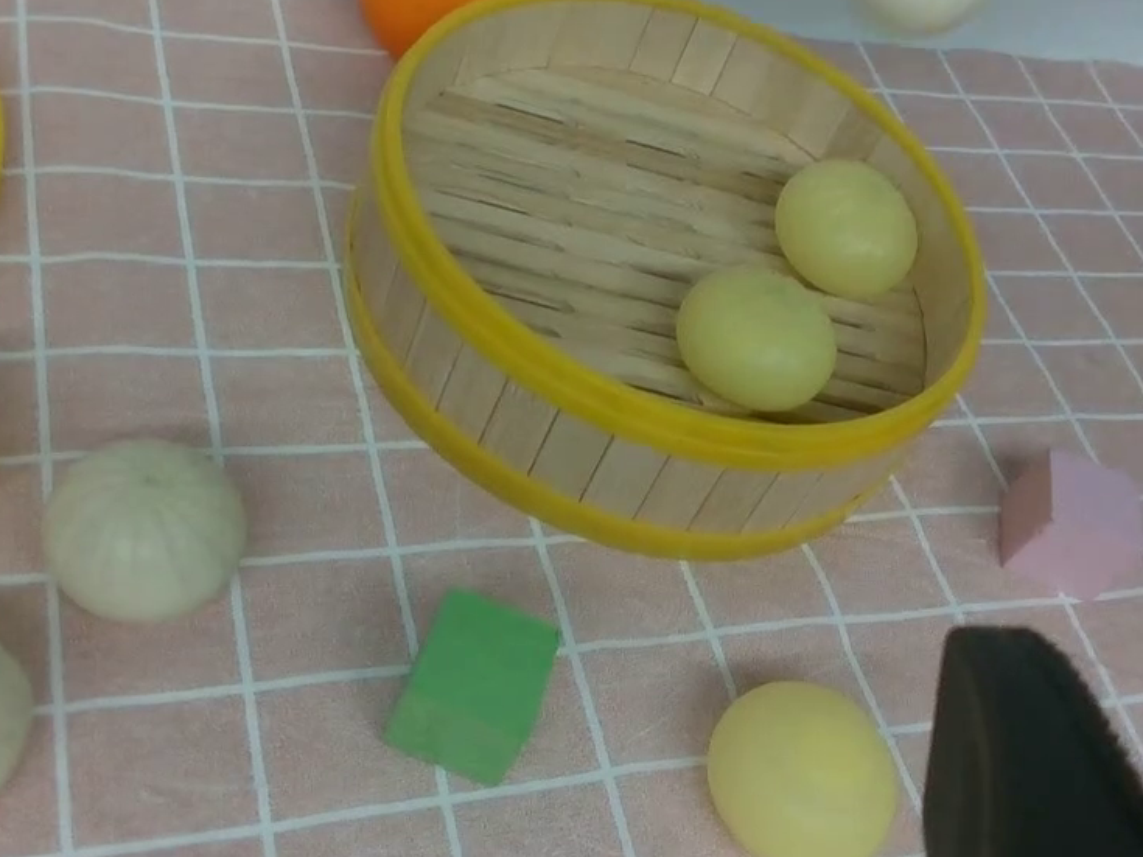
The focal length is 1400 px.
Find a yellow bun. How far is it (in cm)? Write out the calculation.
Location: (753, 325)
Opposite edges: (680, 308), (832, 368)
Size in pixels = √((832 - 680)² + (368 - 308)²) = 163 px
Real size ≈ 5.2 cm
Depth = focal length · real size / size in pixels = 1400 · 5.2 / 163 = 44.7 cm
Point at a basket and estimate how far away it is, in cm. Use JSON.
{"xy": [601, 120], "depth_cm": 52.9}
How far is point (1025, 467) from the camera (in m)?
0.537
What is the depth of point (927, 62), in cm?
69.5
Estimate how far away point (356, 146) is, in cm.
52.3
